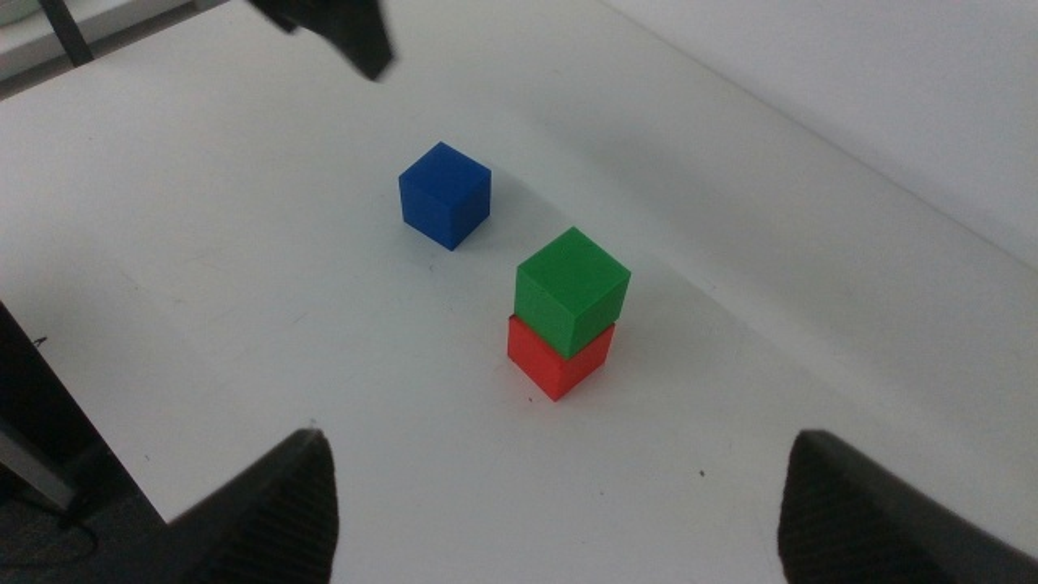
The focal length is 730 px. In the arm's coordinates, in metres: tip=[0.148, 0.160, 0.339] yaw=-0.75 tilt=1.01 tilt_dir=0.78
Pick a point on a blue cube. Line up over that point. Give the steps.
Blue cube: at (445, 184)
Going straight down, the gripper lands: below the image
Gap right in the image ≈ -0.044 m
Gap up in the image ≈ 0.343 m
Image right, in the arm's axes = (cos(yaw), sin(yaw)) = (cos(-0.75), sin(-0.75)) = (0.732, -0.682)
Image up, in the arm's axes = (-sin(yaw), cos(yaw)) = (0.682, 0.732)
Move = gap right × image right + gap up × image up = -0.044 × (0.732, -0.682) + 0.343 × (0.682, 0.732) = (0.202, 0.281) m
New position = tip + move = (0.148, 0.160) + (0.202, 0.281) = (0.350, 0.441) m
Length of the move = √(0.202² + 0.281²) = 0.346 m
Lined up already (within 0.02 m)? 0.346 ≥ 0.02, so no
